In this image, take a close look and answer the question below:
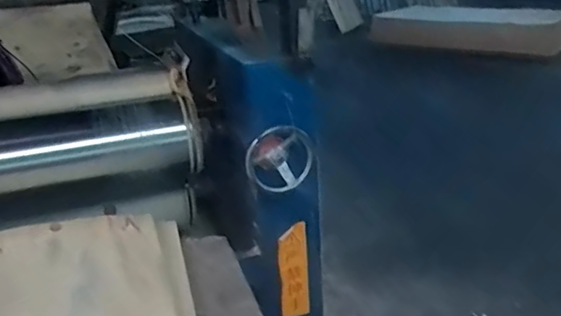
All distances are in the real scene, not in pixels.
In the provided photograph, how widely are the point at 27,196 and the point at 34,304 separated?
0.274 meters

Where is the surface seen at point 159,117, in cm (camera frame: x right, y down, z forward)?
(-30.4, -10.3, 136.9)

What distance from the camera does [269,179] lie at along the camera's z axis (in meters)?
1.244

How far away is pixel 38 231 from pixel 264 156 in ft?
1.658

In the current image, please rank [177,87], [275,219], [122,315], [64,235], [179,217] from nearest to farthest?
[122,315]
[64,235]
[275,219]
[177,87]
[179,217]

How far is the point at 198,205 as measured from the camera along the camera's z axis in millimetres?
1683

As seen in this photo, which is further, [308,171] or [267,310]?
[267,310]

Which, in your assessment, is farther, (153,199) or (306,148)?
(153,199)

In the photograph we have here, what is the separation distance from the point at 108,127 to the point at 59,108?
12.7 cm

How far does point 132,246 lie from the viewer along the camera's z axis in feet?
3.722

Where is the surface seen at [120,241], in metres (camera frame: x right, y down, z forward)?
(-0.339, 0.177, 1.157)

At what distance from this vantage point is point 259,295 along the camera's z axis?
138.7cm

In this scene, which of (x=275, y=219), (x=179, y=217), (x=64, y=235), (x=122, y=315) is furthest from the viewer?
(x=179, y=217)

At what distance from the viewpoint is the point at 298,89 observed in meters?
1.280

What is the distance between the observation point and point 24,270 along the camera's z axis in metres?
1.149

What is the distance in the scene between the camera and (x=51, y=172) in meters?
1.252

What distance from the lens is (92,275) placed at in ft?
3.805

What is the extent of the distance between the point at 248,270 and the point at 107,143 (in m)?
0.457

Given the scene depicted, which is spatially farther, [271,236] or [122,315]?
[271,236]

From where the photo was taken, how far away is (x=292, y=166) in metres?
1.253

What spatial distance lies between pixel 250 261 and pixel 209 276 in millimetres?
238

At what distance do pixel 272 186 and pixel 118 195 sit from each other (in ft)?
1.497

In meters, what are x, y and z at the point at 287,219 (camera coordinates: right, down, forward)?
(0.017, 0.148, 1.322)
